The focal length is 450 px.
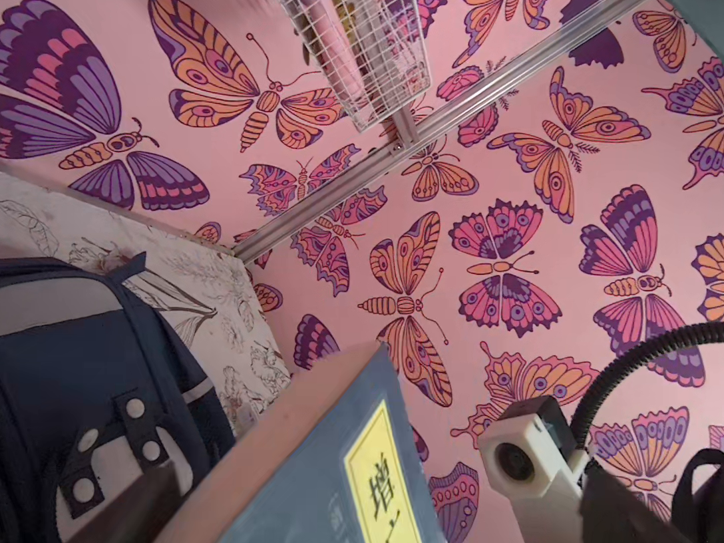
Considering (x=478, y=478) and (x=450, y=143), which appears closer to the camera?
(x=478, y=478)

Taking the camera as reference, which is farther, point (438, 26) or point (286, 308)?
point (286, 308)

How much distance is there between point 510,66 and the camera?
82.3cm

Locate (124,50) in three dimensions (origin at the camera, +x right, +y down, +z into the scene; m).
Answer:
(-0.240, -0.210, 0.450)

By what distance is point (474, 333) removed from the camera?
804 mm

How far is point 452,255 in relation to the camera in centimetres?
83.3

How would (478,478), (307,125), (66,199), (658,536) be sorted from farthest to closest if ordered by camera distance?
(478,478) → (307,125) → (66,199) → (658,536)

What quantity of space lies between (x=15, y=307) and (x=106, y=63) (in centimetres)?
26.0

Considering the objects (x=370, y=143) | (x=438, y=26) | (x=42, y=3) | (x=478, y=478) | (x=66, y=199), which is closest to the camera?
(x=42, y=3)

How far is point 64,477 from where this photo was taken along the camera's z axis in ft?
0.993

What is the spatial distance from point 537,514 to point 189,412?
31.3 centimetres

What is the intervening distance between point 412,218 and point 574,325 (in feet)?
1.116

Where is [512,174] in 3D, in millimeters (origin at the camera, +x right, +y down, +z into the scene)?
(283, -173, 822)

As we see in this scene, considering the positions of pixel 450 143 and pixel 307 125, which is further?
pixel 450 143

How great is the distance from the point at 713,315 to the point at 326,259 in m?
0.675

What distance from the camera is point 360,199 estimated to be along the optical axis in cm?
89.8

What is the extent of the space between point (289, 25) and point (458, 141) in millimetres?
433

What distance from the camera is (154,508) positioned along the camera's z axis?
3.22 inches

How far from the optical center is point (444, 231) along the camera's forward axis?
843mm

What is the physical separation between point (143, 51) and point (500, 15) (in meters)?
0.539

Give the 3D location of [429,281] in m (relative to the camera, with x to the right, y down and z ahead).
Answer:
(0.127, 0.014, 0.839)

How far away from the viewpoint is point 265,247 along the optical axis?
0.919m

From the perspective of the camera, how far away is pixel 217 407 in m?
0.458
